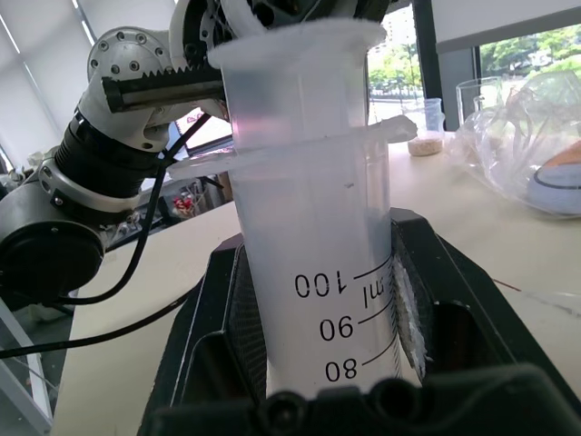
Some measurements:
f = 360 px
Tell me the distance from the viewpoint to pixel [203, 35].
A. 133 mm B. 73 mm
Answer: A
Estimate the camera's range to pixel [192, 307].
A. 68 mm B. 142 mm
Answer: A
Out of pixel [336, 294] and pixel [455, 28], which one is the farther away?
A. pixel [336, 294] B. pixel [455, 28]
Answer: B
